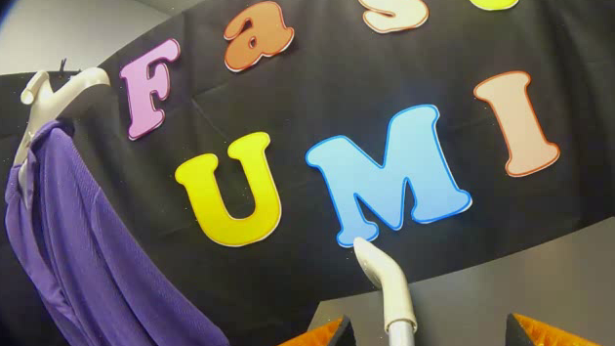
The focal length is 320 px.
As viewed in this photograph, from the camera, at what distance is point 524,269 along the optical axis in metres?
0.320

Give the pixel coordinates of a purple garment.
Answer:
(94,261)

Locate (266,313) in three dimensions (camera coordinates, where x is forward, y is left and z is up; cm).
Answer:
(80.2, 14.4, -42.5)

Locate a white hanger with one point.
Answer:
(50, 95)

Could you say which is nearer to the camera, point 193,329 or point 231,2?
point 193,329

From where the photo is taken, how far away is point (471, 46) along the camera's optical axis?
69.0 cm

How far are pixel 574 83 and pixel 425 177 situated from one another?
0.505 meters

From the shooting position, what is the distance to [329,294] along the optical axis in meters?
0.760

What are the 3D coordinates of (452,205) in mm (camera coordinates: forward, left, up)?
(689, -336, -89)

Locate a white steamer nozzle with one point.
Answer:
(389, 280)

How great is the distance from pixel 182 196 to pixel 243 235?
22.5cm

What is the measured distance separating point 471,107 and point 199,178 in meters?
0.739

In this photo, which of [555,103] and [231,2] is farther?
[231,2]

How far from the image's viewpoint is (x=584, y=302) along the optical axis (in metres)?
0.199

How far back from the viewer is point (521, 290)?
11.05 inches

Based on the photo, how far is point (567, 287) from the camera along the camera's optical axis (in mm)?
236

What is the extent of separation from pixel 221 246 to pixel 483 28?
3.167 ft

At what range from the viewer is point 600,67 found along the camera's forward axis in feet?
1.640

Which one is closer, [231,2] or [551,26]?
[551,26]

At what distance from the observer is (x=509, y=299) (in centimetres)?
27.9
